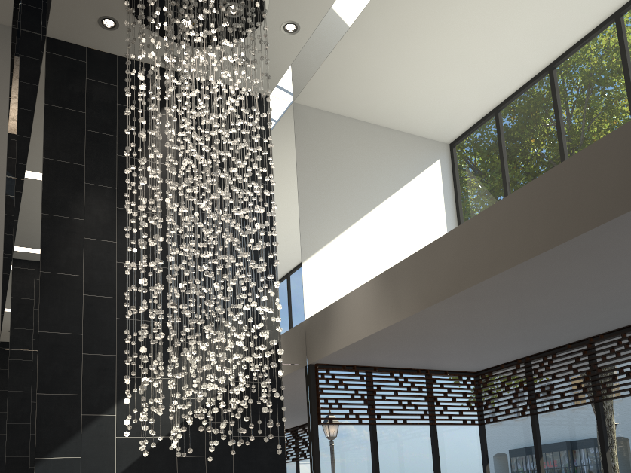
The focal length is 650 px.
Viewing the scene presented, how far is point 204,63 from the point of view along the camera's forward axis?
20.5 ft

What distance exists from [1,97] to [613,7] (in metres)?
5.91

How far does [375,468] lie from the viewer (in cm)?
668

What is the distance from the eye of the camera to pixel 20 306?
5.80 m

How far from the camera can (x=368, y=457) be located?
6.75 metres

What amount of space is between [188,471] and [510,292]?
3.35 metres

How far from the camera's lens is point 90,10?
6675 millimetres

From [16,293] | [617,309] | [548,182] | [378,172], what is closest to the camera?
[548,182]

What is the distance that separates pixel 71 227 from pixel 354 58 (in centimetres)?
342

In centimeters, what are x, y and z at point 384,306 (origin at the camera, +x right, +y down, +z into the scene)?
(60, 60, 567)

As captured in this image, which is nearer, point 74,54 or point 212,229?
point 212,229

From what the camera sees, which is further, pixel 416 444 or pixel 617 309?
pixel 416 444

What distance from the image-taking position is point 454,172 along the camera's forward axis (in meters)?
8.89

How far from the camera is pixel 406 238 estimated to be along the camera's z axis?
815 centimetres

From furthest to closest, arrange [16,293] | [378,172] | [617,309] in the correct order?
[378,172], [16,293], [617,309]

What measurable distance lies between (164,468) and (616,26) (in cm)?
615

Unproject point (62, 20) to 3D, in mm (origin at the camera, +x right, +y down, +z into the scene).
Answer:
(-2363, -1966, 6773)

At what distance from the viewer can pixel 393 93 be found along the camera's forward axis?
8.01 meters

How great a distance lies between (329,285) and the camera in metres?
7.37

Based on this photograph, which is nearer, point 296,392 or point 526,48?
point 296,392

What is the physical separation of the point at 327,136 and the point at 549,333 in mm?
3573

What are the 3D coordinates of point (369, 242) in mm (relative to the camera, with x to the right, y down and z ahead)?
(646, 83, 7856)

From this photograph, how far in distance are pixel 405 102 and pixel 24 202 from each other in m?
4.40
